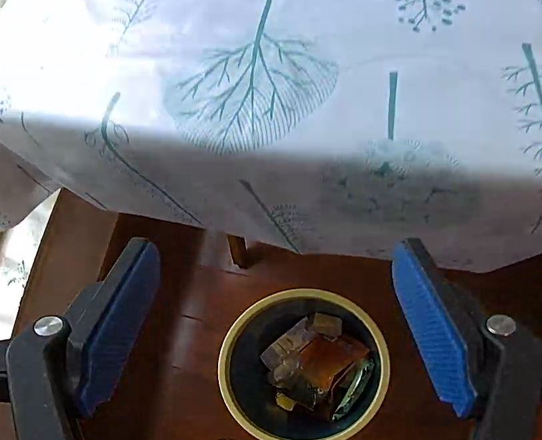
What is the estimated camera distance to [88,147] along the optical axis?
0.249m

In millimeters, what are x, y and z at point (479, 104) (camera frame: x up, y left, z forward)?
(53, -104, 179)

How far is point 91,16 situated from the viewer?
0.284m

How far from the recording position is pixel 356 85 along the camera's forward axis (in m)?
0.200

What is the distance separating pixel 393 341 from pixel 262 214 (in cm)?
58.3

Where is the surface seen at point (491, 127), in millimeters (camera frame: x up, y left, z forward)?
(40, -106, 174)

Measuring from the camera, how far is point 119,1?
28.1cm

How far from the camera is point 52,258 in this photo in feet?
2.225

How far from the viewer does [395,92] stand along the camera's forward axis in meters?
0.193

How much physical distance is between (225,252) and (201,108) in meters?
0.694

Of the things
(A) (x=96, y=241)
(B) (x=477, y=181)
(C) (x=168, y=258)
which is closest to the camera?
(B) (x=477, y=181)

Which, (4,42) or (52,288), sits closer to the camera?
(4,42)

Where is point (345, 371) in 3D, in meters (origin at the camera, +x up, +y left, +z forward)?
(-0.256, -0.119, 0.642)

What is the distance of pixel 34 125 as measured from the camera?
10.06 inches

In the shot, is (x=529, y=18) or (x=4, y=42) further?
(x=4, y=42)

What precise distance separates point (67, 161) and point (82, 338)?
0.797 feet

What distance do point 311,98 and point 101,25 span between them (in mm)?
191

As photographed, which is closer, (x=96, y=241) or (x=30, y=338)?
(x=30, y=338)

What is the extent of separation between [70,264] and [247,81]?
0.664 m

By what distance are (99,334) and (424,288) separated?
0.248 feet

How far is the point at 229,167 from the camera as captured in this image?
0.217 meters

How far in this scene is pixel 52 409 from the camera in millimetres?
59

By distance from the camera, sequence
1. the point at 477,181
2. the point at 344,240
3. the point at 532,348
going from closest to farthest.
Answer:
the point at 532,348
the point at 477,181
the point at 344,240
